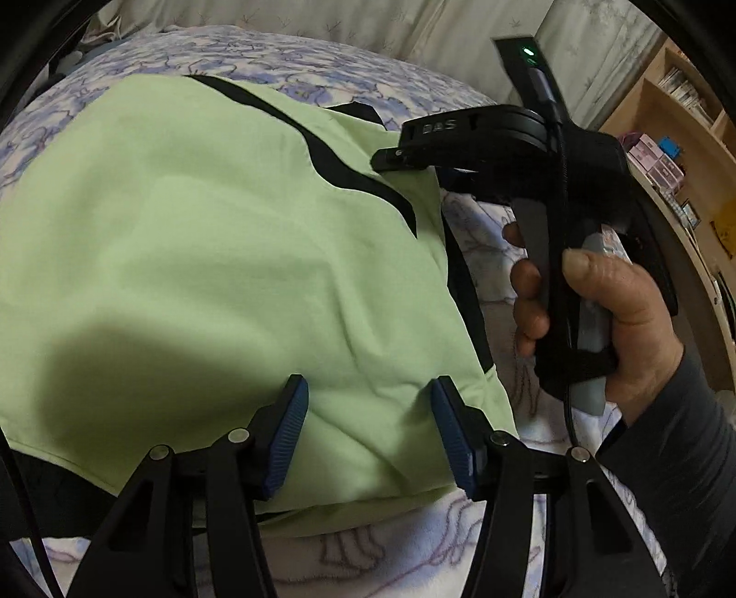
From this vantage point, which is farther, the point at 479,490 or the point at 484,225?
the point at 484,225

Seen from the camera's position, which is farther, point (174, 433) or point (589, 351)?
point (589, 351)

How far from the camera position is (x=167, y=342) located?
7.7 centimetres

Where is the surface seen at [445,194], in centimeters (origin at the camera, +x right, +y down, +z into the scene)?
(7.4, -11.0, 24.3)

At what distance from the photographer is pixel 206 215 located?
9.9cm

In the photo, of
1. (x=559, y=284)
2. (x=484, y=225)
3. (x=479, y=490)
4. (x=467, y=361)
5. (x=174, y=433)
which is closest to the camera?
(x=479, y=490)

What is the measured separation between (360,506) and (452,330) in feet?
0.302

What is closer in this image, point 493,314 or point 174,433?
point 174,433

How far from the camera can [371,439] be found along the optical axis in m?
0.108

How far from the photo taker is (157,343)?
0.075 m

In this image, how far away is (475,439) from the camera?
0.076 m

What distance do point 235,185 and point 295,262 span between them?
52 mm

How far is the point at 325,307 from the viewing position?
115mm

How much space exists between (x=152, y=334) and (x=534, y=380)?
230 mm

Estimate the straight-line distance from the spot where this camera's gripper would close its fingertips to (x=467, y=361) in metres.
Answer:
0.052

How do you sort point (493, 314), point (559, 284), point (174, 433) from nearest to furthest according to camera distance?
point (174, 433) < point (559, 284) < point (493, 314)

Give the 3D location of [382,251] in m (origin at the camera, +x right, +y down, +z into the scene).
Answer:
(0.008, -0.029, 0.135)

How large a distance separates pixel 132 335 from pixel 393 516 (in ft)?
0.427

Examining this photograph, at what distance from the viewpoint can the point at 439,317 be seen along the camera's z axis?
0.133 metres

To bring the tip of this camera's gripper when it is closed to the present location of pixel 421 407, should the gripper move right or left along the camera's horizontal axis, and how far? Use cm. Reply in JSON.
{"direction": "right", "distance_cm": 2.5}

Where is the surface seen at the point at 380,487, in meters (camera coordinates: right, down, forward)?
(0.006, 0.074, 0.103)

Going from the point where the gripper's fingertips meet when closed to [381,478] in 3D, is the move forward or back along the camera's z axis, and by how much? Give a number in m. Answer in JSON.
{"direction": "back", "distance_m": 0.026}

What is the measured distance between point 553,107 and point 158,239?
18.9 cm

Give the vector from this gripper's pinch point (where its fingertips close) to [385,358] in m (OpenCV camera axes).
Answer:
(0.008, -0.015, -0.014)

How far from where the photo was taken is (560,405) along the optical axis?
182mm

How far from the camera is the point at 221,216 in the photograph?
0.336 ft
